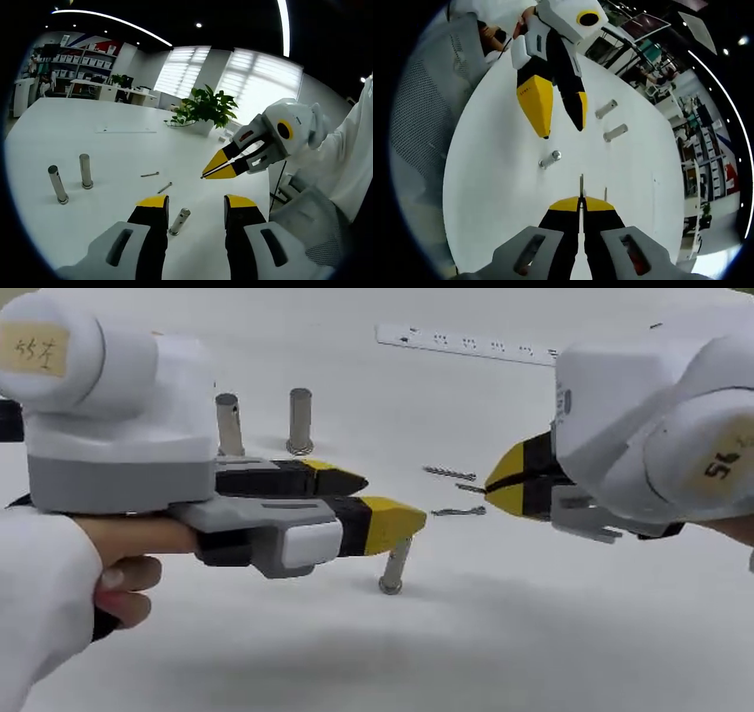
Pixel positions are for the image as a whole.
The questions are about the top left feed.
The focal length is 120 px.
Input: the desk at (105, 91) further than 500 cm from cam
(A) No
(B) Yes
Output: (A)
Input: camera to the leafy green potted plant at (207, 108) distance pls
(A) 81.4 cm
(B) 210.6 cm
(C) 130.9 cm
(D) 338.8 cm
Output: (A)
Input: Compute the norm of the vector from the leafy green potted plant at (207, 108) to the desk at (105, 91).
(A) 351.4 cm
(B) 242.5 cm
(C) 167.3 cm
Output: (B)
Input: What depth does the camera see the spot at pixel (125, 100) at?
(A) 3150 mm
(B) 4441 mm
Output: (A)
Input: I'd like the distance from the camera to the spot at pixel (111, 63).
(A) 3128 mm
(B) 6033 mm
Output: (A)
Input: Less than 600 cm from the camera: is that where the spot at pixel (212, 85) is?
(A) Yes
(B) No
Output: (A)
